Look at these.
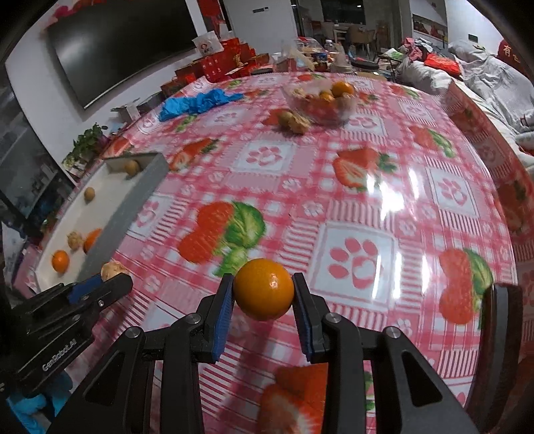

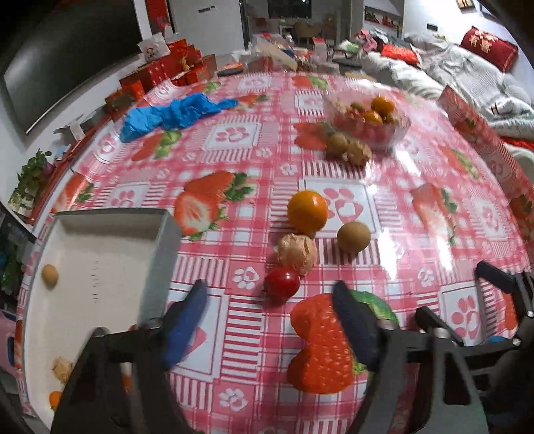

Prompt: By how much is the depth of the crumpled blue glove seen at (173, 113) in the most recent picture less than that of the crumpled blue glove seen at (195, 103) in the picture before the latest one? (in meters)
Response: 0.133m.

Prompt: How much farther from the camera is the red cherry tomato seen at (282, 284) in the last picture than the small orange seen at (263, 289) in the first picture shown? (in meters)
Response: 0.035m.

